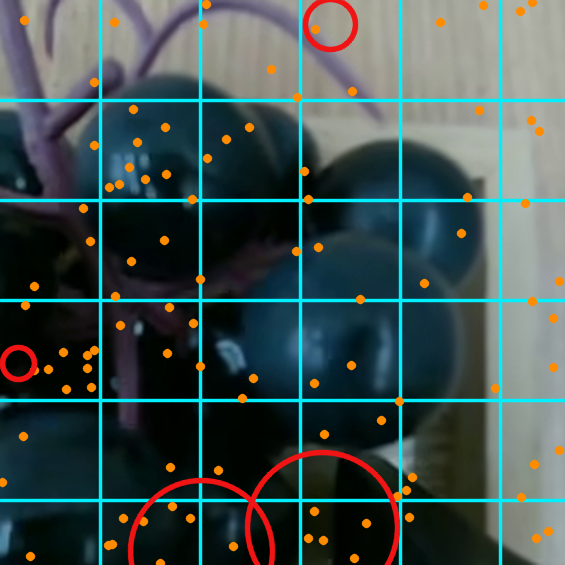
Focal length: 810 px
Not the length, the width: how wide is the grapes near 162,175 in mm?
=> The width of the grapes near 162,175 is 20 mm.
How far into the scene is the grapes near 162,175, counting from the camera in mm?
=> Along the camera's viewing axis, the grapes near 162,175 is 76 mm out.
